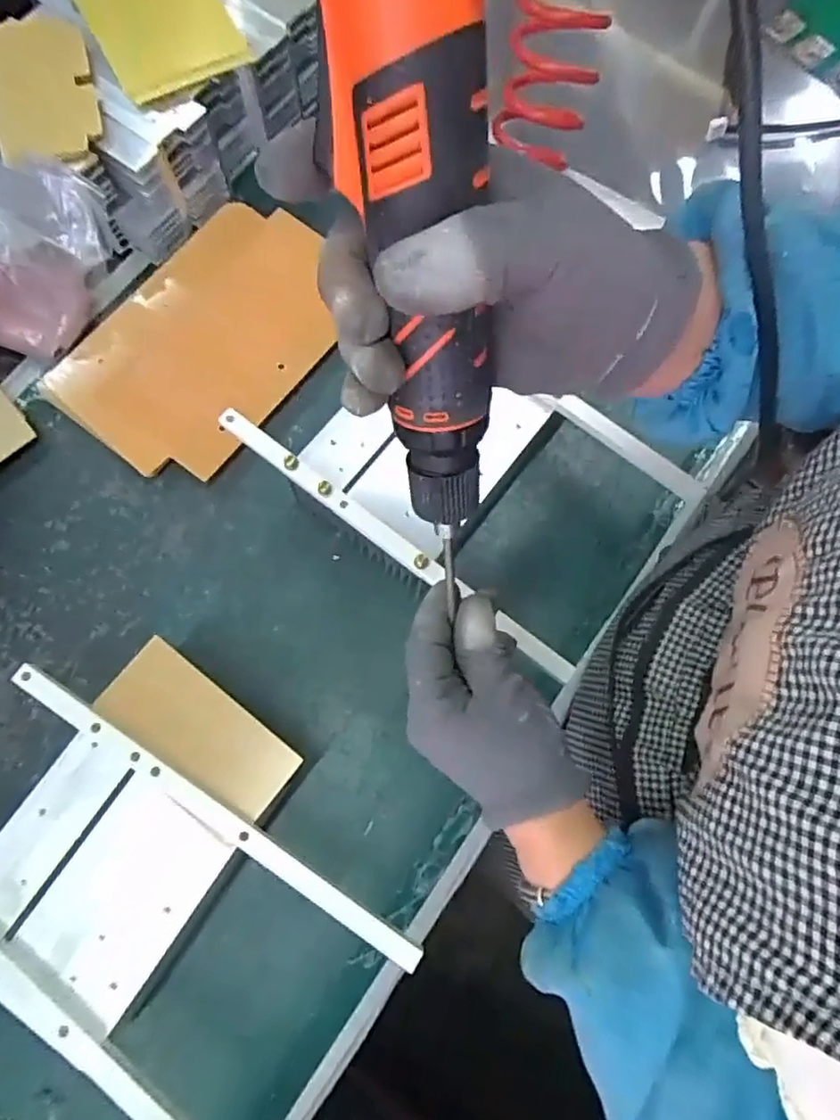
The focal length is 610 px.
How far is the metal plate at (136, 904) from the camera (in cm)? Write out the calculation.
Endpoints: (186, 809), (53, 989)
True size ≈ 12.8 cm
Apparent size = √((186 - 53)² + (989 - 809)²) = 224 px
Depth = focal length × true size / apparent size = 610 × 12.8 / 224 = 34.9 cm
